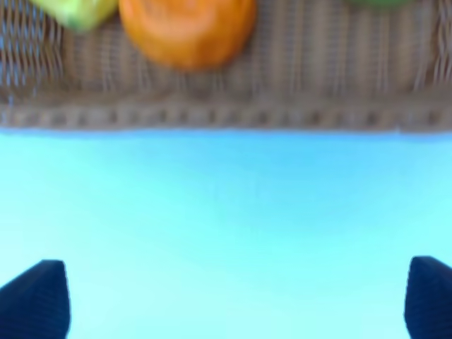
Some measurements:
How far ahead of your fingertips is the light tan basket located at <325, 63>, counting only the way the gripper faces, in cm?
16.3 cm
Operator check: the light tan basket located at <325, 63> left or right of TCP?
right
